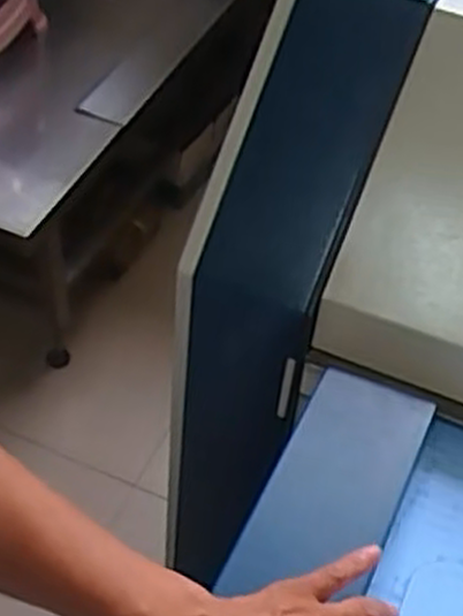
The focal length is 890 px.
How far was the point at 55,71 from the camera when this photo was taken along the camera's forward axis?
6.321ft

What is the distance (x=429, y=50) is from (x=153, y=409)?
1332mm

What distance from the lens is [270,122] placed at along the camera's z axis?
77.8 centimetres

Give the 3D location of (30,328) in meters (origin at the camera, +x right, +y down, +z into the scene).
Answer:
(-0.445, 0.046, 1.959)

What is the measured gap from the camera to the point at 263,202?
2.534 feet

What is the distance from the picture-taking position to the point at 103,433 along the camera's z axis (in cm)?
190.8

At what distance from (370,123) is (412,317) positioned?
0.560 ft

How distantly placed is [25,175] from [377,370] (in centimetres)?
112.5

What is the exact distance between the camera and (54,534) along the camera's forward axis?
49.4cm

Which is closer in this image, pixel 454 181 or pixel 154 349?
pixel 454 181

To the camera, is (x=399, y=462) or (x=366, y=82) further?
(x=366, y=82)

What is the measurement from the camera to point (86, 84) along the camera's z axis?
73.20 inches

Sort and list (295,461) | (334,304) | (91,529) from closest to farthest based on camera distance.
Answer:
(91,529)
(295,461)
(334,304)

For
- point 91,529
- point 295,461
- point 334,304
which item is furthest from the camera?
point 334,304

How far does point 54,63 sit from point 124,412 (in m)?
0.78

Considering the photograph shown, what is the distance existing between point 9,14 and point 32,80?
155mm

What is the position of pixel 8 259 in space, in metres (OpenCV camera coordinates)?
(-0.413, -0.089, 1.647)

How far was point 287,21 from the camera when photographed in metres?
0.78

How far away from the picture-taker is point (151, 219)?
211.4 cm

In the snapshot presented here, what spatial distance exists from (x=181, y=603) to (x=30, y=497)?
10.6 centimetres

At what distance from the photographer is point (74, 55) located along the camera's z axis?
6.641 ft

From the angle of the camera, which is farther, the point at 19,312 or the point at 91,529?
the point at 19,312

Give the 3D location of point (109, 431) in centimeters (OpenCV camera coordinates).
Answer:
(-26.4, 26.8, 191.3)
